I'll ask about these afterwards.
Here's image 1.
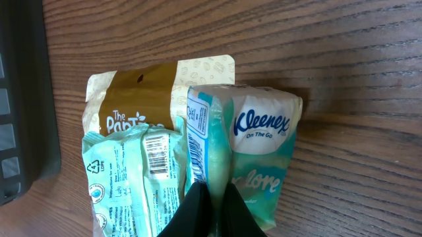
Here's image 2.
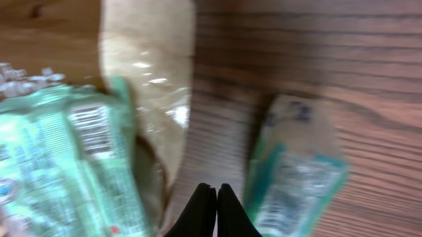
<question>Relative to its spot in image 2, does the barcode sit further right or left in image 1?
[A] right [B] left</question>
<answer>A</answer>
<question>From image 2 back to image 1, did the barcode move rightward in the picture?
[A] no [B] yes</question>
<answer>B</answer>
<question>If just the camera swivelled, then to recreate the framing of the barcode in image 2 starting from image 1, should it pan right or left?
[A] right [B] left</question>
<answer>A</answer>
